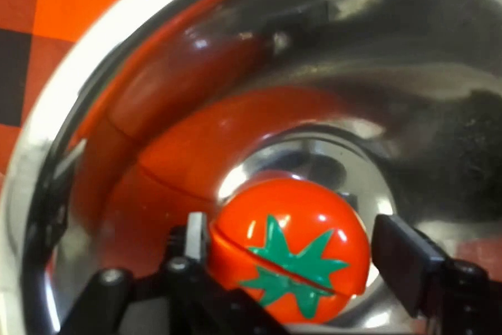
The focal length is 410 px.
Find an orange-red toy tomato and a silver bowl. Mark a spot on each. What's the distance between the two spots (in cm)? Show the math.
Orange-red toy tomato: pixel (288, 238), depth ≈ 13.7 cm
Silver bowl: pixel (439, 61), depth ≈ 13.3 cm
Gap across the image ≈ 7.5 cm
Depth gap = 13.7 - 13.3 = 0.4 cm
Straight-line distance = √(gap across the image² + depth gap²) = √(7.5² + 0.4²) = 7.5 cm
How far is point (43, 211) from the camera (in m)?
0.117
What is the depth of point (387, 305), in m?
0.179
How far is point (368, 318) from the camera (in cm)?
18.0
